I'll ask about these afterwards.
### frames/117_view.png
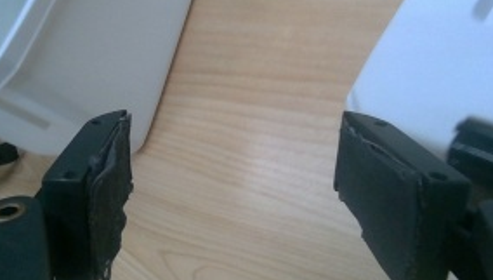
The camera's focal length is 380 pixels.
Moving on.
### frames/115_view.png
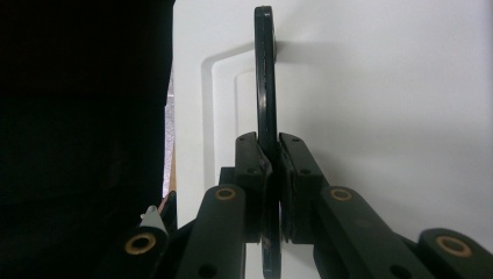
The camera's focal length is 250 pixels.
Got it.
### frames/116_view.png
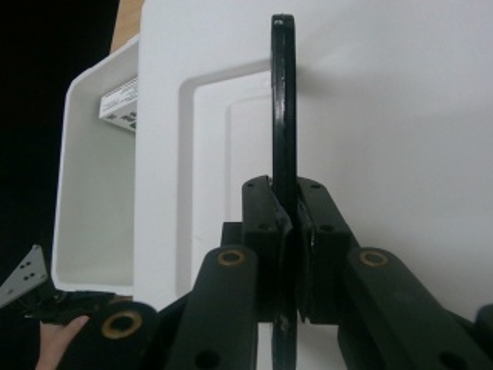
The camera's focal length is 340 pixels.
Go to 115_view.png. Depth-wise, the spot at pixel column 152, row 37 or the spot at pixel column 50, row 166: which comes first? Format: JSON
{"result": "spot at pixel column 50, row 166"}
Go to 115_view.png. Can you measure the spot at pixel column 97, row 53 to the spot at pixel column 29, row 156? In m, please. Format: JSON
{"result_m": 0.413}
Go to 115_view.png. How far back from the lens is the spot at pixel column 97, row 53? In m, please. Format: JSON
{"result_m": 0.914}
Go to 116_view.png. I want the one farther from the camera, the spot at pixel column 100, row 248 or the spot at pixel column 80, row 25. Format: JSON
{"result": "spot at pixel column 80, row 25"}
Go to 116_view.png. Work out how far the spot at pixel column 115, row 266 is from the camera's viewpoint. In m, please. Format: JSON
{"result_m": 0.402}
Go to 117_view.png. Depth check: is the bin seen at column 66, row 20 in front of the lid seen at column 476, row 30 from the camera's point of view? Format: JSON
{"result": false}
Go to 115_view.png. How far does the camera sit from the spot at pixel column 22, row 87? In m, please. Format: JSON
{"result_m": 0.787}
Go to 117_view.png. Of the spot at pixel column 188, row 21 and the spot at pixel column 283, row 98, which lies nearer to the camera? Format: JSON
{"result": "spot at pixel column 283, row 98"}
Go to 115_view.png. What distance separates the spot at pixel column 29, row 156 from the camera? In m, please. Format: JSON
{"result_m": 0.822}
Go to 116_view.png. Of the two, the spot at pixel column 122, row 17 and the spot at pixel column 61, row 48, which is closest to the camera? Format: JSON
{"result": "spot at pixel column 122, row 17"}
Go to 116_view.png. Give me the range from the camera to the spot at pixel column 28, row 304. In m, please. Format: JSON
{"result_m": 0.403}
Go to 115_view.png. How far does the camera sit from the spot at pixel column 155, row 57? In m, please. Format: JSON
{"result_m": 1.056}
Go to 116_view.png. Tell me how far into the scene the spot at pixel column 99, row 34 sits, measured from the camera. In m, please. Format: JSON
{"result_m": 1.252}
